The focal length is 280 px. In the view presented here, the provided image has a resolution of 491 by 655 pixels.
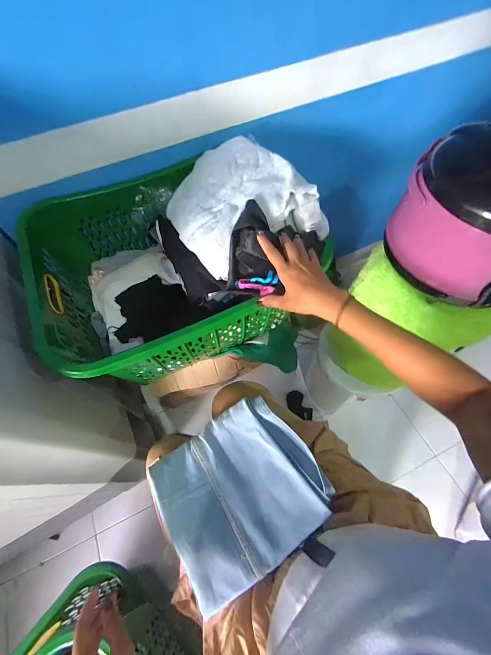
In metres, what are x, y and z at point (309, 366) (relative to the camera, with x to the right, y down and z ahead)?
(0.263, 0.160, 1.170)

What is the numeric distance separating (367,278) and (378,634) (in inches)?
22.11

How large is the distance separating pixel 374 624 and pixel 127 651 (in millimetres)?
297

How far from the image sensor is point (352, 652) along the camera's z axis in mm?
195

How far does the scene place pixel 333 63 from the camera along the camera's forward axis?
63.3 centimetres

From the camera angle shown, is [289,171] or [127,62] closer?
[289,171]

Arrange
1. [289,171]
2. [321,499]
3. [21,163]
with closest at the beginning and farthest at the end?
[321,499], [289,171], [21,163]

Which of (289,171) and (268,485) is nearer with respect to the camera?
(268,485)

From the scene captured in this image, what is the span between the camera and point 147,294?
71.5 cm

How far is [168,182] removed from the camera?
67.3cm

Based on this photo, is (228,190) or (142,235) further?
(142,235)

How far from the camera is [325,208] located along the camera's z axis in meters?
1.137

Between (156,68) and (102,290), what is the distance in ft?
2.682

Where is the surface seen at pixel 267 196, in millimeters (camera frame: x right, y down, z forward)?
(41, -242, 522)

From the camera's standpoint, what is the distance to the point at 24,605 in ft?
3.023

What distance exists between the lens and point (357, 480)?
1.539 feet

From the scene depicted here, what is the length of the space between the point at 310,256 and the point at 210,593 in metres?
0.518

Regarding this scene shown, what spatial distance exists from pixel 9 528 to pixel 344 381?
141.0 cm

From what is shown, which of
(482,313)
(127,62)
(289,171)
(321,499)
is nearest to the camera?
(321,499)

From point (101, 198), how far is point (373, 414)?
108.2 centimetres

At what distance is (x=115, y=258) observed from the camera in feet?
2.567

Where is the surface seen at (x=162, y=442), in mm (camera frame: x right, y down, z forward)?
(-170, 235, 581)

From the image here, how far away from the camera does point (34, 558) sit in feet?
3.153
